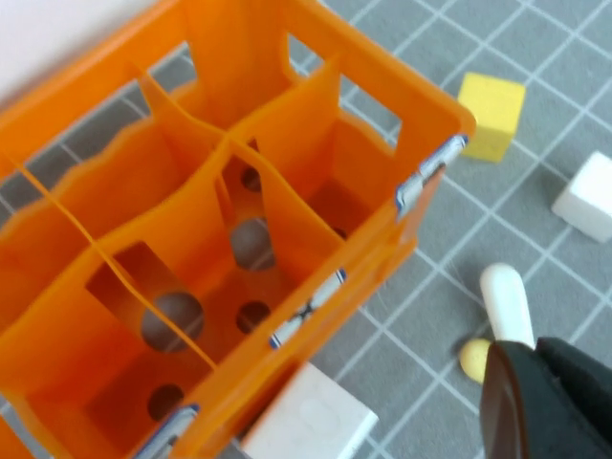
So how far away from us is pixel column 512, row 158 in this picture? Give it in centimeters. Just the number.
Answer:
38.5
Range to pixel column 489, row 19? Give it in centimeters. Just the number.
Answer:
43.3
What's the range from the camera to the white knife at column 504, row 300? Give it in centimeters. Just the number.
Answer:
33.4
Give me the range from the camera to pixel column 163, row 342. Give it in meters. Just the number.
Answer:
0.344
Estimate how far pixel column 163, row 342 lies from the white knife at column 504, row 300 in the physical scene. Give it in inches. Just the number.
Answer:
7.9
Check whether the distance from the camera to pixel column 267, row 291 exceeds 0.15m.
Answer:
yep
